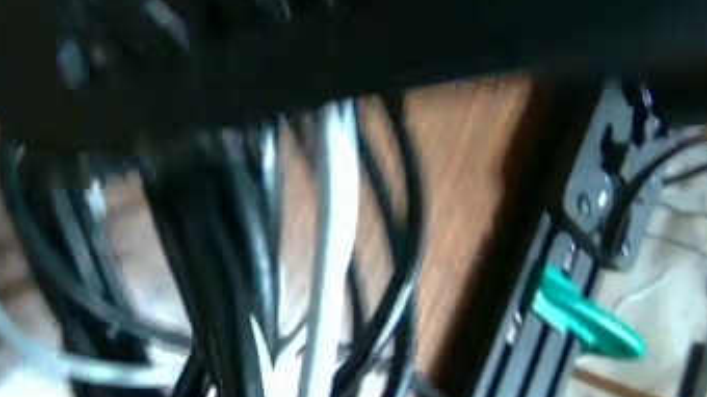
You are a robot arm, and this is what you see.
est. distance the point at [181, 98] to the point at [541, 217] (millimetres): 274
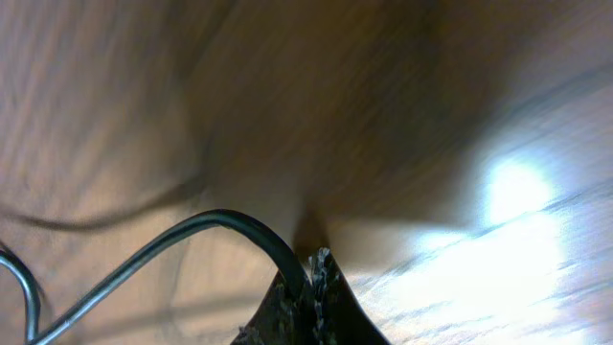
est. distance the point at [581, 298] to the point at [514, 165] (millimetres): 44
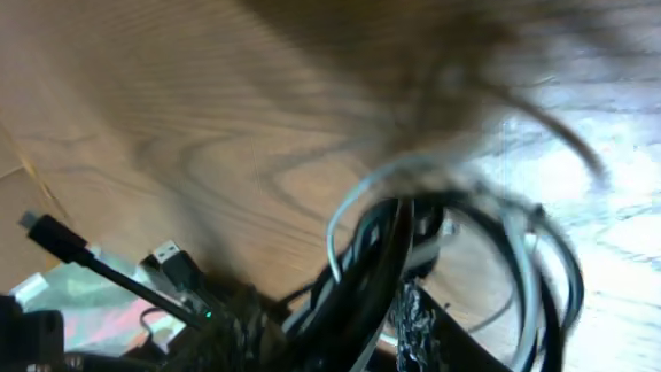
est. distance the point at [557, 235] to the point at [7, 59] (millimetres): 617
